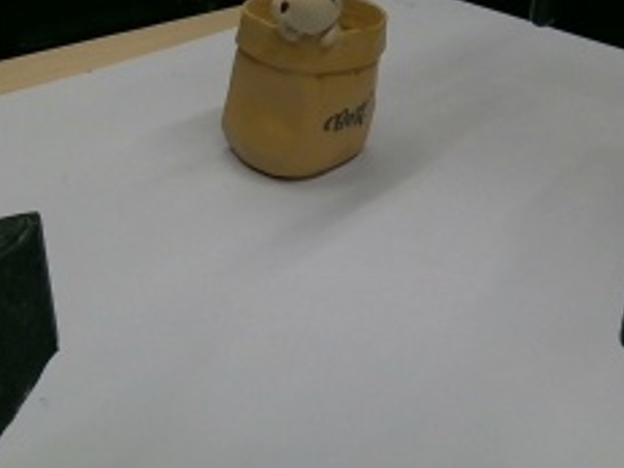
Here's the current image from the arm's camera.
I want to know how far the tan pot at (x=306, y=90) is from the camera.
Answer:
~27.9 centimeters.
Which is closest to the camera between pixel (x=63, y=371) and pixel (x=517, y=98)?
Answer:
Pixel (x=63, y=371).
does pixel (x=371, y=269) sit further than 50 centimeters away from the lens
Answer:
No.
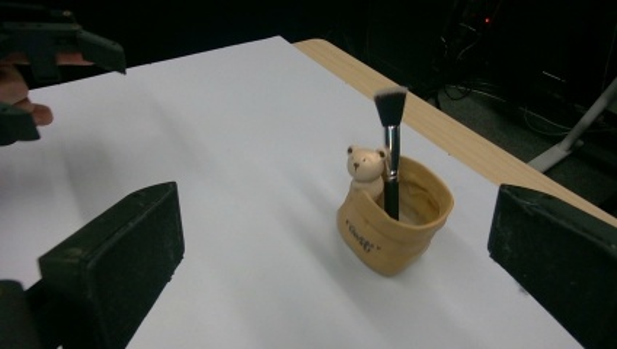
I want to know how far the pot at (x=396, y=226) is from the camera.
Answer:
~22.1 centimeters.
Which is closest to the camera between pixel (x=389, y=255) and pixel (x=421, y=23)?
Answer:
Pixel (x=389, y=255).
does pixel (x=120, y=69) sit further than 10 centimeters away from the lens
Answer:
Yes.
